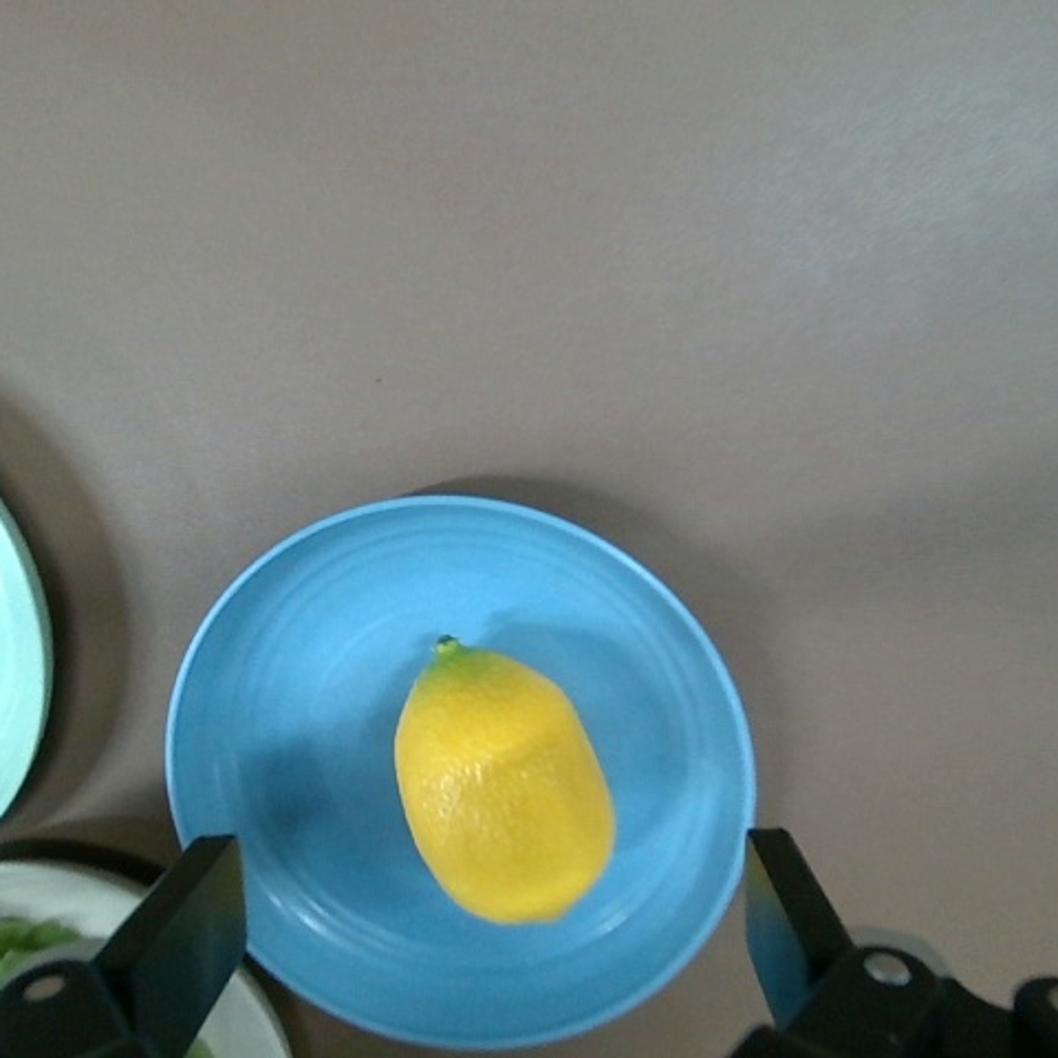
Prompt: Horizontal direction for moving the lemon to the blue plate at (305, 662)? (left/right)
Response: Left

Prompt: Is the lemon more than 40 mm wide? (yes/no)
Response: Yes

